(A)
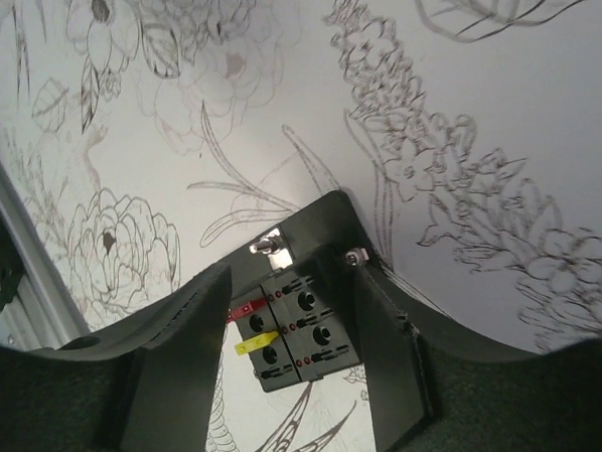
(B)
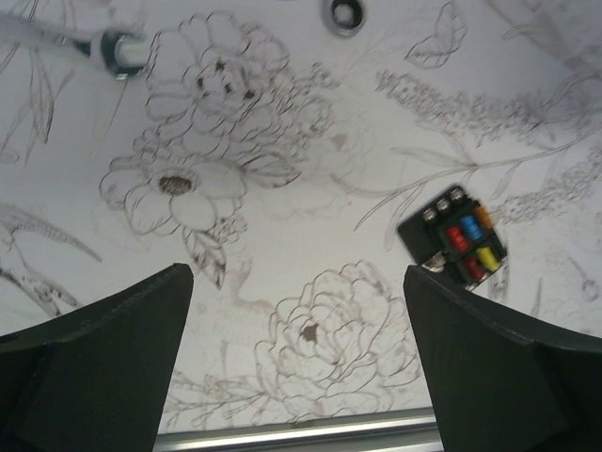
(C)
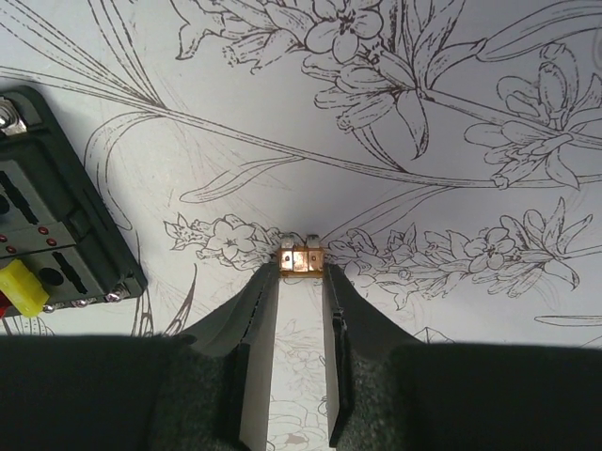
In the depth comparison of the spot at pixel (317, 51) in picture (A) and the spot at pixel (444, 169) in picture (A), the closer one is the spot at pixel (444, 169) in picture (A).
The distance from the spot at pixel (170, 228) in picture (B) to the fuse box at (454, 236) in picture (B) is 216 mm.
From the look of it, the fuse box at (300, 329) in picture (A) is 166 mm from the camera.
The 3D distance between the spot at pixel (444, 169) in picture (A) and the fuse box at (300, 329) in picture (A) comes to 86 mm.
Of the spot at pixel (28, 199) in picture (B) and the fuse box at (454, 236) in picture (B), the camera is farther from the fuse box at (454, 236) in picture (B).
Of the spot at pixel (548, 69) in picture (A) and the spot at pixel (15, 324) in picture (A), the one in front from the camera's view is the spot at pixel (548, 69) in picture (A).
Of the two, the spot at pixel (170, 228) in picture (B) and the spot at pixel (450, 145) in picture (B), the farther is the spot at pixel (450, 145) in picture (B).
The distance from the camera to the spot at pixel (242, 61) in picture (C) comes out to 108 mm.
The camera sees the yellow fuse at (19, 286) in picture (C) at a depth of 121 mm.
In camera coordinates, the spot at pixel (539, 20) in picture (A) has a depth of 128 mm.
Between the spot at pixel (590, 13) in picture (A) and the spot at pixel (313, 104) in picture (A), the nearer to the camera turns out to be the spot at pixel (590, 13) in picture (A).
